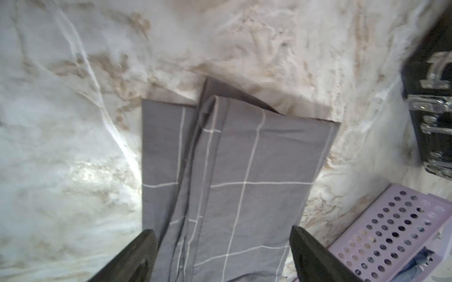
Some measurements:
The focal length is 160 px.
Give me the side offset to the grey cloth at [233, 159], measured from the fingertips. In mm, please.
right by 8 mm
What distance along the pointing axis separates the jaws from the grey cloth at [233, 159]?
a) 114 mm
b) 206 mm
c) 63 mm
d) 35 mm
c
